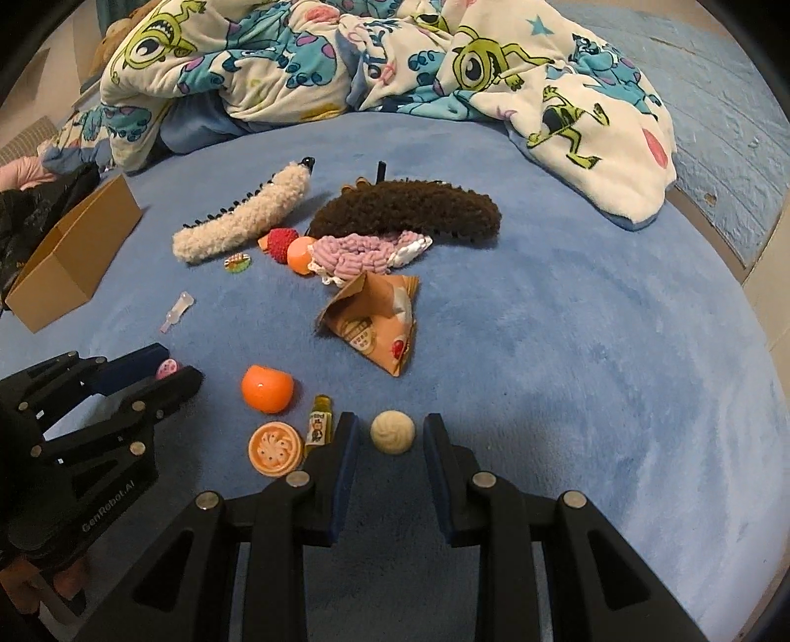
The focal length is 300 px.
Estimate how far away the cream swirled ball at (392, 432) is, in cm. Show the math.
Physical span ≈ 1.9 cm
Edges: (369, 432), (415, 432)
Span in pixels = 415 − 369 = 46 px
Depth = focal length × physical span / span in pixels = 300 × 1.9 / 46 = 12.4 cm
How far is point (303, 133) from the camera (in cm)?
39.1
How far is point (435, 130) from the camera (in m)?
0.344
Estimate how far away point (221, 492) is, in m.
0.112
